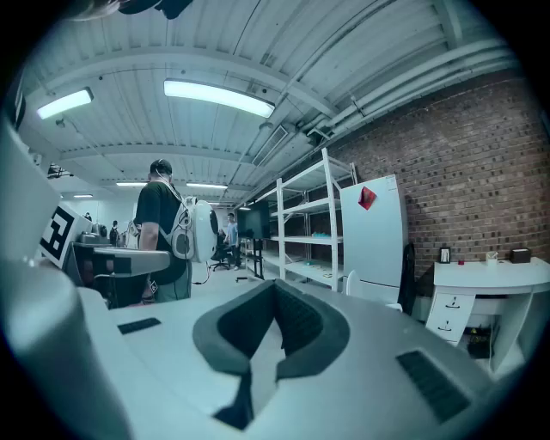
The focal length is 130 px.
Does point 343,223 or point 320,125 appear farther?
point 320,125

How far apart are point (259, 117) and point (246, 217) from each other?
6.094 ft

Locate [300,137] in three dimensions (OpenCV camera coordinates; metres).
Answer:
(0.400, -1.252, 1.784)

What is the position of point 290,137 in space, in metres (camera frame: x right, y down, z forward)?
(0.265, -1.304, 1.870)

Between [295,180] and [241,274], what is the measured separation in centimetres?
264.2

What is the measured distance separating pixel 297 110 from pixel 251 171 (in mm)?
2322

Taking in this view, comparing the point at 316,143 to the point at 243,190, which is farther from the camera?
the point at 243,190

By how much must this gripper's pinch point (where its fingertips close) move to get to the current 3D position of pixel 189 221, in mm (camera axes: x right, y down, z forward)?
(-526, -35, 625)

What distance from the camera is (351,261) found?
40.35 inches

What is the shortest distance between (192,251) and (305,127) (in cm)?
214.9

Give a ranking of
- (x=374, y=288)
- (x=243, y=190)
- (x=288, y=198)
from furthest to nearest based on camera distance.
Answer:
(x=243, y=190) → (x=288, y=198) → (x=374, y=288)

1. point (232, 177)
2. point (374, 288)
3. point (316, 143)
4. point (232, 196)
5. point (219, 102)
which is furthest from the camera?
point (232, 196)

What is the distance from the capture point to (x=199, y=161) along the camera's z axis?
281.9 centimetres

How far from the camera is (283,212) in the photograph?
6.421ft

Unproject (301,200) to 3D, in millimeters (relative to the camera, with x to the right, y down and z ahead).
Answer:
(525, -348, 2488)

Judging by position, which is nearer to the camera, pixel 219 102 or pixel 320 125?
pixel 219 102

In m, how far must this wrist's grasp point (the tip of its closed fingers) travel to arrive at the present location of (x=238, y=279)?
2.990

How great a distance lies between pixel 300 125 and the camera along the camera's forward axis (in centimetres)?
182.3

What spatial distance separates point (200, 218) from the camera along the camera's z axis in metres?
0.766

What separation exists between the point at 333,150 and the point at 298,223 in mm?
1437

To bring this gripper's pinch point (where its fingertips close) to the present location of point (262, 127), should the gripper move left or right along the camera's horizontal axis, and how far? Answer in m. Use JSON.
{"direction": "left", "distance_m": 0.144}

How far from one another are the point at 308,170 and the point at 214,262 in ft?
13.653

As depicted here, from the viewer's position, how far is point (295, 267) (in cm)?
174.7

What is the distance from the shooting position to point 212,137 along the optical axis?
203.7 centimetres

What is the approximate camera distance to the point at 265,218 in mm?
2275

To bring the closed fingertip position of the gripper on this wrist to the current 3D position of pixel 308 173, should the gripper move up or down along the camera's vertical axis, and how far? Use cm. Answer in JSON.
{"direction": "up", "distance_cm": 60.2}

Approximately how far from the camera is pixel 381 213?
819 millimetres
